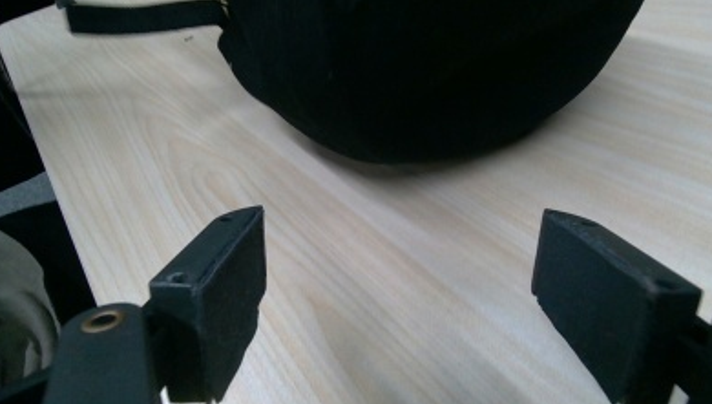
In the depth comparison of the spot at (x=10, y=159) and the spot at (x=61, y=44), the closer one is the spot at (x=61, y=44).
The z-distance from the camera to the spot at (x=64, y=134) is 11.0 inches.
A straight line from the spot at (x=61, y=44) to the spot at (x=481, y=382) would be 19.4 inches long.
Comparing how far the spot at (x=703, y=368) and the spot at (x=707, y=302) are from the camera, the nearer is the spot at (x=703, y=368).
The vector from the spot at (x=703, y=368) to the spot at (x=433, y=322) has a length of 3.3 inches.
